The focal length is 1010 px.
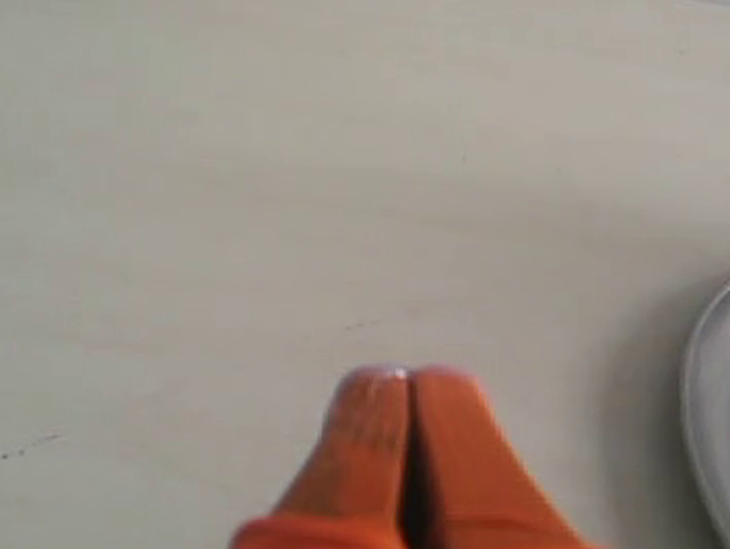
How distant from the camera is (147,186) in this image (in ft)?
1.396

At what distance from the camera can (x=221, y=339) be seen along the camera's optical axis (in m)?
0.366

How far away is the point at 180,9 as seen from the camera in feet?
1.790

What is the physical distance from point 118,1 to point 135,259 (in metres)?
0.212

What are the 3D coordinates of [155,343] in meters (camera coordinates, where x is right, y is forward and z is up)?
(-0.073, 0.361, -0.024)

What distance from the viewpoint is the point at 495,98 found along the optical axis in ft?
1.684

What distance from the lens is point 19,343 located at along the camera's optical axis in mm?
354

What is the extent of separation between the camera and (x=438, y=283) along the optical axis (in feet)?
1.311

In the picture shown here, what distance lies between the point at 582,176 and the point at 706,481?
18.2 cm

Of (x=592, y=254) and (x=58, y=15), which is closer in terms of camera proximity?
(x=592, y=254)

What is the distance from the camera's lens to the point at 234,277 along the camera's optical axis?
390 millimetres

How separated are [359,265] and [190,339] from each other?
7.5 centimetres

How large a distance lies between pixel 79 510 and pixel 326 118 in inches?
9.12

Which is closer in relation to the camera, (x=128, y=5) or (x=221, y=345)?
(x=221, y=345)

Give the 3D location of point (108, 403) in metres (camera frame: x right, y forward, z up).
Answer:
(-0.083, 0.339, -0.041)

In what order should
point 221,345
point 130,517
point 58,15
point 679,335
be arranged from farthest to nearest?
point 58,15 → point 679,335 → point 221,345 → point 130,517

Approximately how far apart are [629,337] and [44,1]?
0.350 m

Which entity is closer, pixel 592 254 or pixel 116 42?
pixel 592 254

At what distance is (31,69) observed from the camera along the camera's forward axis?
48.3cm

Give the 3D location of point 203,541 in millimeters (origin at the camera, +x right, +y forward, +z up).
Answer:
(-46, 305, -76)

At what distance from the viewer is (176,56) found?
0.506m

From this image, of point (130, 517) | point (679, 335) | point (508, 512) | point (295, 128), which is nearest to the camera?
point (508, 512)

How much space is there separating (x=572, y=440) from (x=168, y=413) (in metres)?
0.134
